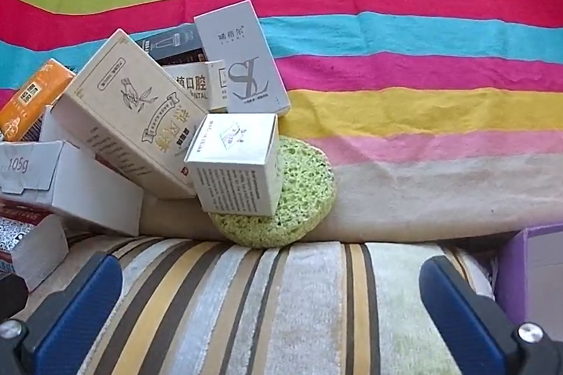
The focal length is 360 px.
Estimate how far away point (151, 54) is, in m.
0.268
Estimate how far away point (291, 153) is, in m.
0.230
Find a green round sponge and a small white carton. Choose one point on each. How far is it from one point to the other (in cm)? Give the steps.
Green round sponge: pixel (309, 188), depth ≈ 21.2 cm
Small white carton: pixel (231, 160), depth ≈ 16.8 cm
Gap in the image plane ≈ 4.5 cm
Depth gap = 21.2 - 16.8 = 4.4 cm
Straight-line distance = sqrt(gap in the image plane^2 + depth gap^2) = sqrt(4.5^2 + 4.4^2) = 6.3 cm
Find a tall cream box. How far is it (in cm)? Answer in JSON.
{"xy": [121, 105], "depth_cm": 17.7}
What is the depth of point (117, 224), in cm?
19.6
